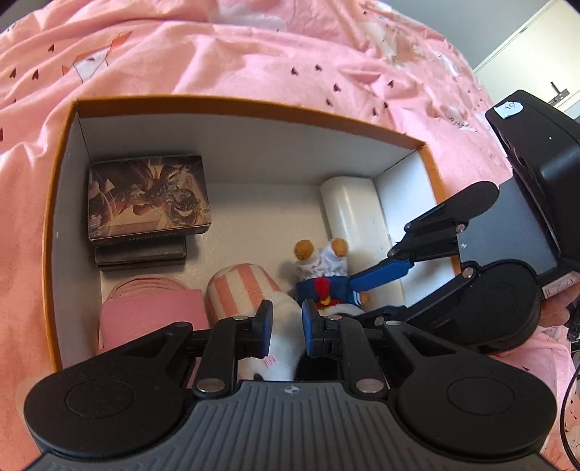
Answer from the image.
| the spot at <258, 239> distance from lens | 237 mm |
| the spot at <172, 34> distance from lens | 234 mm |
| the spot at <246, 383> distance from lens | 61 mm |
| the spot at <461, 164> distance from lens | 291 mm |
